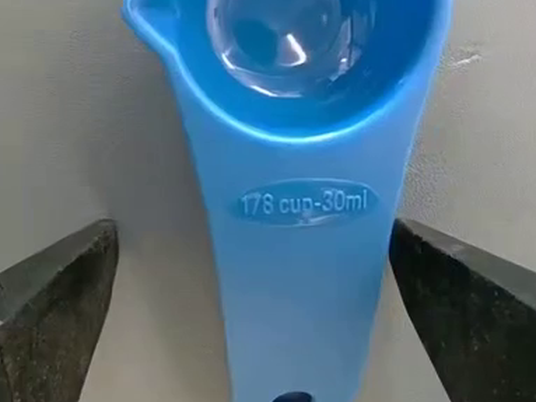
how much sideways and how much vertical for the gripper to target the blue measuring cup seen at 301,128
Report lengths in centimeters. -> Right: 0.4 centimeters / up: 3.3 centimeters
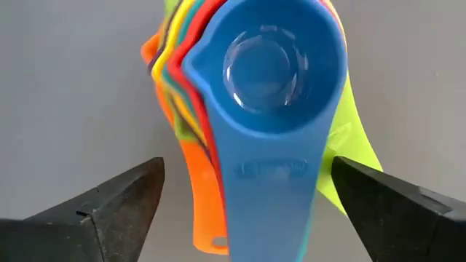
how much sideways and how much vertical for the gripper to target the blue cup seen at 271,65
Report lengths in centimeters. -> Right: 0.5 centimeters / up: 4.7 centimeters
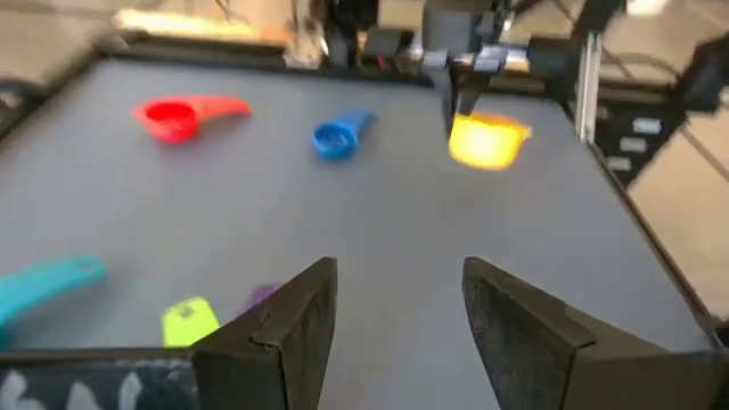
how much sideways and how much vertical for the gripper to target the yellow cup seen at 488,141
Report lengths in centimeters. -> Right: 9.4 centimeters / up: 0.0 centimeters
